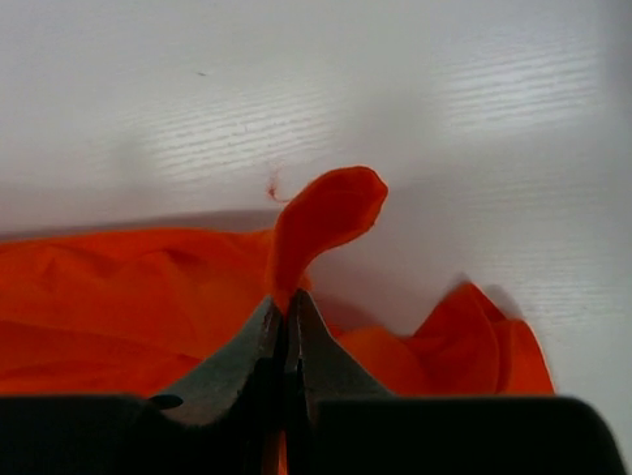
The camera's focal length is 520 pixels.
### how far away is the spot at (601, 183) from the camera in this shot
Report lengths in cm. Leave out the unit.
28.5

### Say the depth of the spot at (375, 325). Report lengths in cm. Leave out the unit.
32.7

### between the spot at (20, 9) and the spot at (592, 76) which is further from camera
spot at (20, 9)

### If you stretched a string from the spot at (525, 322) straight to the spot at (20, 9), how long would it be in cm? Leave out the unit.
37.4

